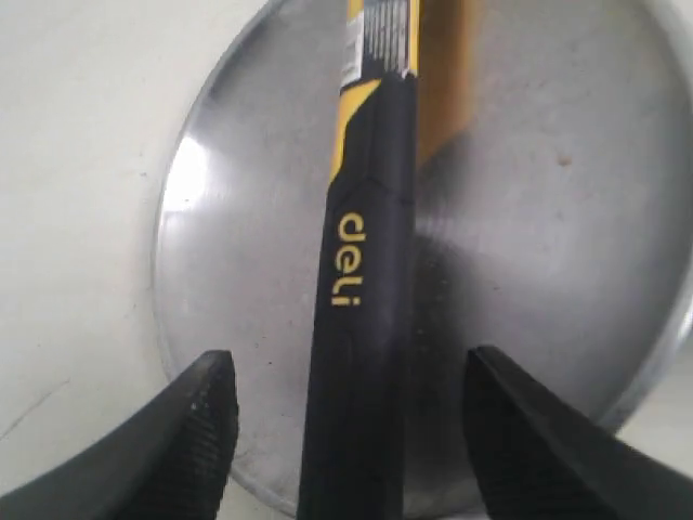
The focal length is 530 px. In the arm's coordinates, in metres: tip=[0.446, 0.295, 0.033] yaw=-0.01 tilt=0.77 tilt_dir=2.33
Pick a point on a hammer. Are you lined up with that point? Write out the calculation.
Hammer: at (364, 326)
Where the gripper would land if lowered straight down: (351, 390)
Offset right in the image ~ 0.008 m
Offset up in the image ~ 0.014 m
Image right, in the arm's axes = (cos(yaw), sin(yaw)) = (cos(-0.01), sin(-0.01)) = (1.000, -0.010)
Image up, in the arm's axes = (-sin(yaw), cos(yaw)) = (0.010, 1.000)
Move = offset right * image right + offset up * image up = 0.008 * (1.000, -0.010) + 0.014 * (0.010, 1.000) = (0.008, 0.014) m
Target = tip + move = (0.446, 0.295) + (0.008, 0.014) = (0.454, 0.309) m
Distance to move = sqrt(0.008**2 + 0.014**2) = 0.016 m
Lined up (within 0.02 m)? 0.016 < 0.02, so yes
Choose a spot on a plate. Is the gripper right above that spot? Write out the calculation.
Plate: at (519, 218)
Where the gripper would land if lowered straight down: (351, 390)
Offset right in the image ~ 0.022 m
Offset up in the image ~ 0.049 m
Image right, in the arm's axes = (cos(yaw), sin(yaw)) = (cos(-0.01), sin(-0.01)) = (1.000, -0.010)
Image up, in the arm's axes = (-sin(yaw), cos(yaw)) = (0.010, 1.000)
Move = offset right * image right + offset up * image up = 0.022 * (1.000, -0.010) + 0.049 * (0.010, 1.000) = (0.022, 0.049) m
Target = tip + move = (0.446, 0.295) + (0.022, 0.049) = (0.468, 0.344) m
Distance to move = sqrt(0.022**2 + 0.049**2) = 0.054 m
Lined up (within 0.02 m)? 0.054 >= 0.02, so no
